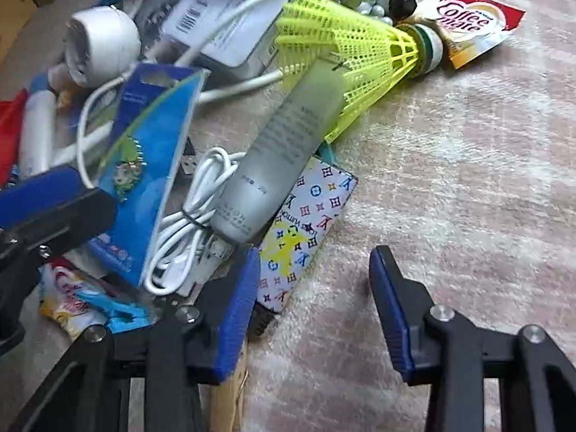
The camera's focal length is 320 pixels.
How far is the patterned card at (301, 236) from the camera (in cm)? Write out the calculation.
True span: about 2.2 cm
Edge pixels: (273, 219), (318, 247)
Span in the image = sqrt((318 - 273)^2 + (247 - 219)^2) = 53 px
Depth = focal length * true span / span in the image = 320 * 2.2 / 53 = 13.3 cm
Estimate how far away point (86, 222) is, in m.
0.103
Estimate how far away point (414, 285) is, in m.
0.091
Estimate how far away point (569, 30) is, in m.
0.149
